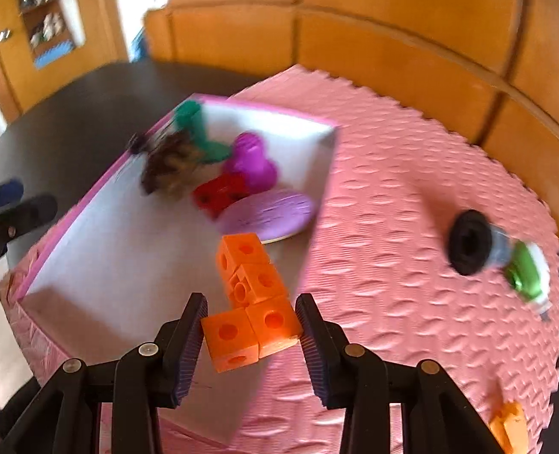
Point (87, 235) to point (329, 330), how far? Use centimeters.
21.6 centimeters.

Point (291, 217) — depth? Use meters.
0.191 meters.

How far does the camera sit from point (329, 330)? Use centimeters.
8.9 centimeters.

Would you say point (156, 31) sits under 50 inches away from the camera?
Yes.

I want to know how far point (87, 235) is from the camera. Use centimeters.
18.9 centimeters.

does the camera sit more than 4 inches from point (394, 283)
Yes.

